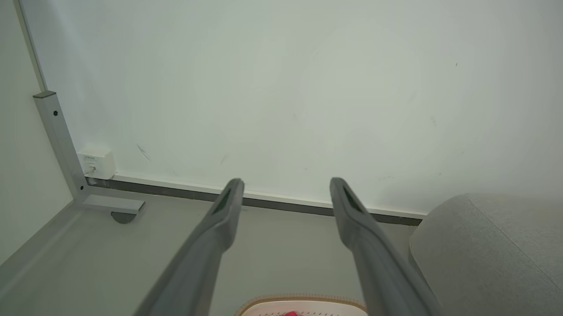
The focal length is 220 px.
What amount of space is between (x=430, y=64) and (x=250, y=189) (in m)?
0.674

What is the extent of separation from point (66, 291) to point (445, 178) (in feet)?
3.872

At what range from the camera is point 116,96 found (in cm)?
60.9

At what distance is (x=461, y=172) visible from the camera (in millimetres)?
758

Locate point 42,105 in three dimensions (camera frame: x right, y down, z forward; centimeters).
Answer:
(-53.5, -13.9, 45.3)

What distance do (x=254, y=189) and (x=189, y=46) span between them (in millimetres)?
483

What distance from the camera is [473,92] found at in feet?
1.992

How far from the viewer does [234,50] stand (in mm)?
552

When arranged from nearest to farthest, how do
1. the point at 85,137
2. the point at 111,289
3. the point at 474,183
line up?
1. the point at 111,289
2. the point at 85,137
3. the point at 474,183

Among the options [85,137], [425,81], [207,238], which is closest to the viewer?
[207,238]

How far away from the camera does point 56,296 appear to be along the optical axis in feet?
1.518

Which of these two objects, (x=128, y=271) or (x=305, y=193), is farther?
(x=305, y=193)

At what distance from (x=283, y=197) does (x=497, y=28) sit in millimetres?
783

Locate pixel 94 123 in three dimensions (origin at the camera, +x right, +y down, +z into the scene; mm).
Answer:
(-578, -138, 648)

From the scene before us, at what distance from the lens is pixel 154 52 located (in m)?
0.551

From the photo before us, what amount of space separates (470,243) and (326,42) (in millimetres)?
584

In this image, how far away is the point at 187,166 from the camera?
735mm

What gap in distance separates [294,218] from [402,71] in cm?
58.9

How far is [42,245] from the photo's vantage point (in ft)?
1.750

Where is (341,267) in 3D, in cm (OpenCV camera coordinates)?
(19.2, 31.6, 67.3)

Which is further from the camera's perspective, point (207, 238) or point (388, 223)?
point (388, 223)

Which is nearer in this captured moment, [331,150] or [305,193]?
[331,150]

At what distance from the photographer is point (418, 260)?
1.940 ft
